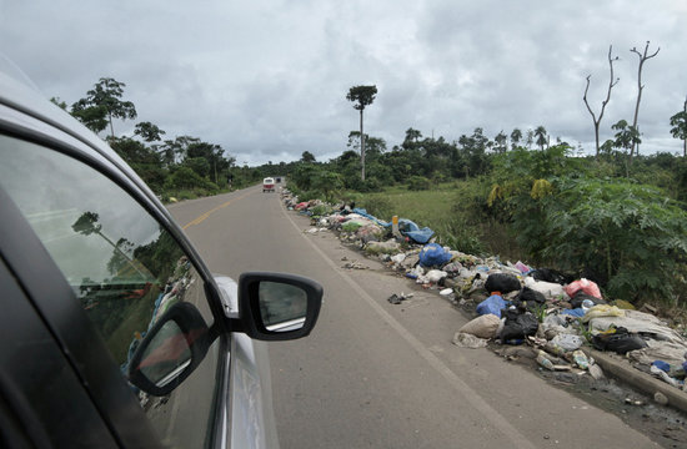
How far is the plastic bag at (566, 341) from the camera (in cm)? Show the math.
Endpoints: (549, 341), (583, 344)
True size ≈ 34.8 cm
Size in the image = √((583 - 549)² + (344 - 341)²) = 34 px
Focal length ≈ 420 px
Depth = focal length · true size / size in the image = 420 · 34.8 / 34 = 429.9 cm
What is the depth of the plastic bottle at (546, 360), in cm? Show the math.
Endpoints: (539, 350), (551, 370)
True size ≈ 23.5 cm
Size in the image = √((551 - 539)² + (370 - 350)²) = 23 px
Depth = focal length · true size / size in the image = 420 · 23.5 / 23 = 429.1 cm
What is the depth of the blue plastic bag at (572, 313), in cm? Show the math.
Endpoints: (560, 312), (585, 312)
True size ≈ 30.5 cm
Size in the image = 585 - 560 = 25 px
Depth = focal length · true size / size in the image = 420 · 30.5 / 25 = 512.4 cm
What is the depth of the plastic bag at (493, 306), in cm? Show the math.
Endpoints: (476, 306), (506, 306)
True size ≈ 37.4 cm
Size in the image = 506 - 476 = 30 px
Depth = focal length · true size / size in the image = 420 · 37.4 / 30 = 523.6 cm
